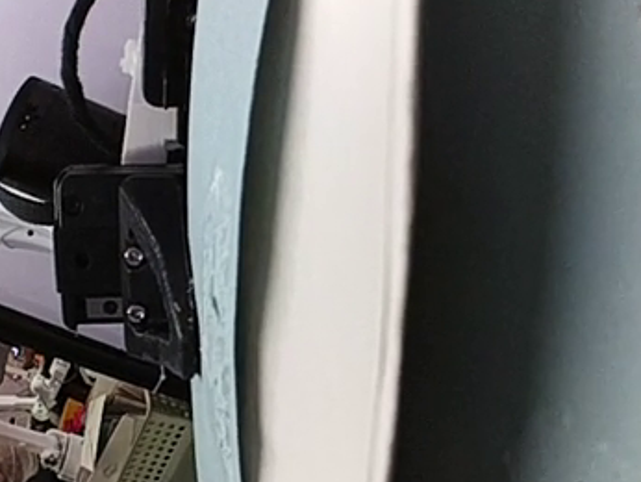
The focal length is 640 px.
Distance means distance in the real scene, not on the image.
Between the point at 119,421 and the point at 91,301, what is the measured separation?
63.6cm

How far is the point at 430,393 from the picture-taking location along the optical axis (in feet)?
0.24

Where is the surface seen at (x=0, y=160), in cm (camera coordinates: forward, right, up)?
(27.8, -15.3, 4.0)

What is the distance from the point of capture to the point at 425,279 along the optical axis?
71mm

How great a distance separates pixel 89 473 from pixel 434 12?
90.5cm

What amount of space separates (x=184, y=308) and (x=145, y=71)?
8.9cm

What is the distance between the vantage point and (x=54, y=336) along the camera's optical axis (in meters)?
0.76

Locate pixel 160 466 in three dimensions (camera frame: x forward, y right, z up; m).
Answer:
(0.862, -0.235, -0.323)

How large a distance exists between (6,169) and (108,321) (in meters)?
0.10

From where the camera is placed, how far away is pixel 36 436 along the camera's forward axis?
1.26 metres

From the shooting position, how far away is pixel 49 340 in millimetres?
755

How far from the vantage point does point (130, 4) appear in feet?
2.08

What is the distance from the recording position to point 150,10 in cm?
19.5

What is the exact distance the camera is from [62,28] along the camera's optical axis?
2.069ft

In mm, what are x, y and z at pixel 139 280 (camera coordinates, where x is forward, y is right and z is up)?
(212, -62, -13)

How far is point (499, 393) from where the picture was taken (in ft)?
0.23

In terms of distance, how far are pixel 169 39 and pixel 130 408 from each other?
2.375 ft
